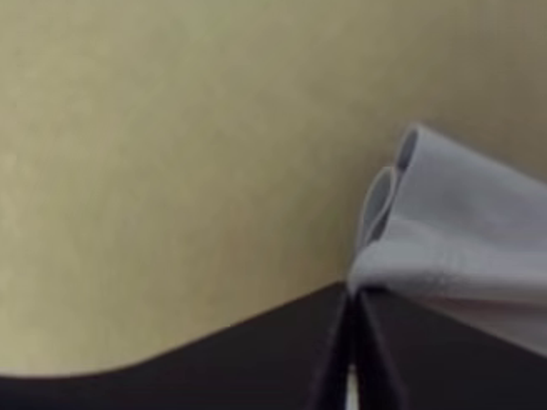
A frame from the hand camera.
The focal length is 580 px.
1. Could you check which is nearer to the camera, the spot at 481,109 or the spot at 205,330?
The spot at 205,330.
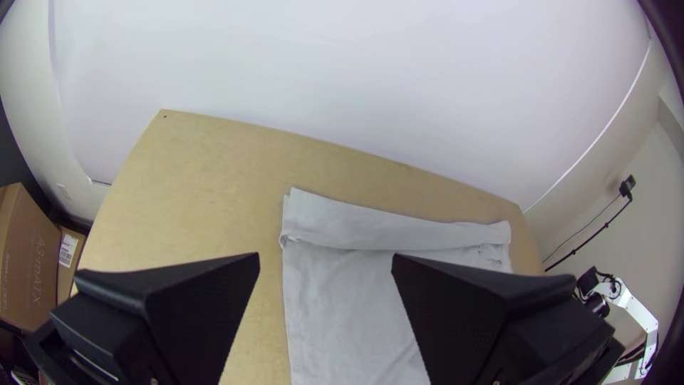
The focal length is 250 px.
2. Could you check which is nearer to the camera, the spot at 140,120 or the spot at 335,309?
The spot at 335,309.
